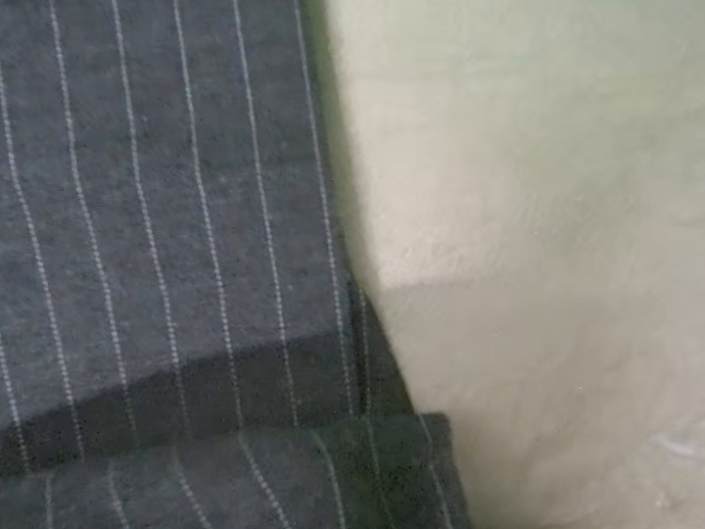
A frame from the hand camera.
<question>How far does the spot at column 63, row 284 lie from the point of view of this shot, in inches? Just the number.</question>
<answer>5.5</answer>
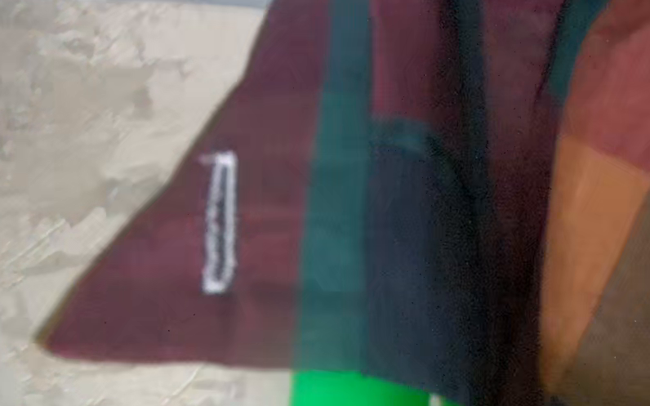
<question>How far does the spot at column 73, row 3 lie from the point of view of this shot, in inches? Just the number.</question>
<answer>11.4</answer>
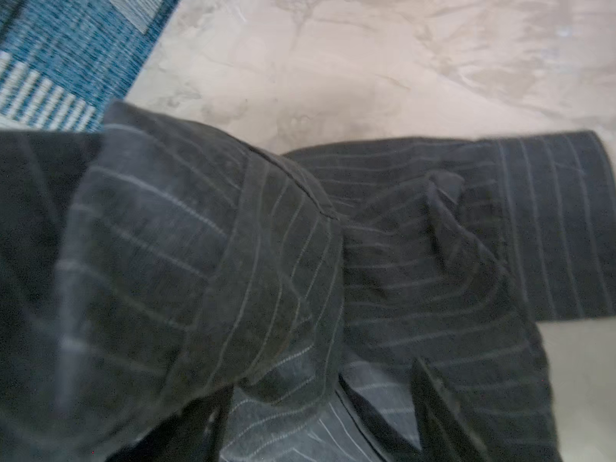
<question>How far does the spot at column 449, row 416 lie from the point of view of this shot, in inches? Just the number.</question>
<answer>2.6</answer>
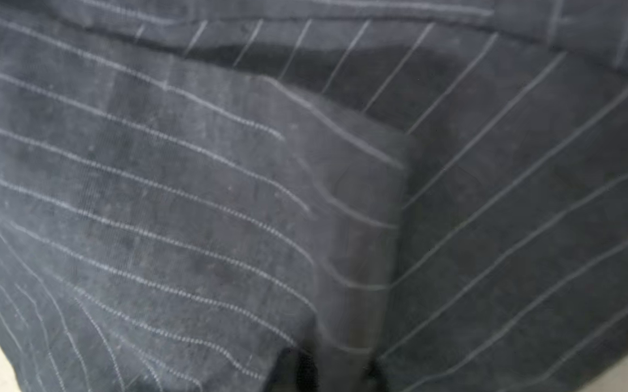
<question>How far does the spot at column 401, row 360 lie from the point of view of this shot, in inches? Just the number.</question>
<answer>4.2</answer>
